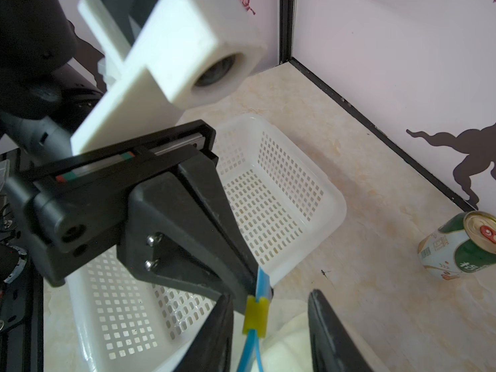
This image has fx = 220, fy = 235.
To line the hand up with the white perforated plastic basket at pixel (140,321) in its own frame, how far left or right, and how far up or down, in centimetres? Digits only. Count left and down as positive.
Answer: [+17.8, +22.4]
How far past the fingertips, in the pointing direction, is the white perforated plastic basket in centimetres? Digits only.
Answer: 13.3
